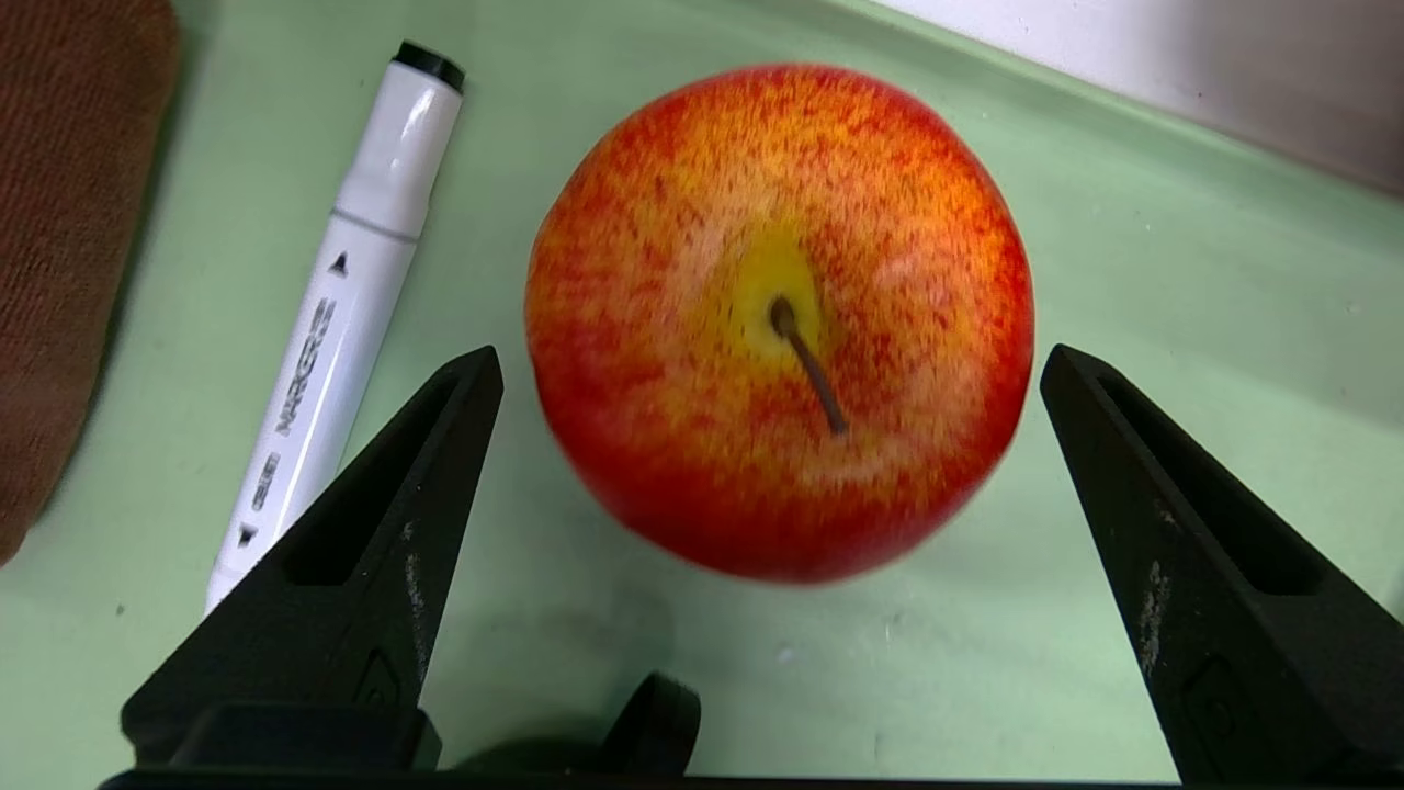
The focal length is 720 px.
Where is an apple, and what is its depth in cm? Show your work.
Location: (782, 292)
Edge pixels: (700, 82), (863, 570)
Size in the image = √((863 - 700)² + (570 - 82)²) = 515 px
Real size ≈ 7.9 cm
Depth = focal length · real size / size in the image = 720 · 7.9 / 515 = 11.0 cm
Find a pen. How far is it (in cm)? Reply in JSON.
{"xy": [382, 199], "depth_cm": 15.2}
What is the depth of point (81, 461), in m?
0.17
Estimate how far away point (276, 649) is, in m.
0.07
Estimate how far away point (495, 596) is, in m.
0.18
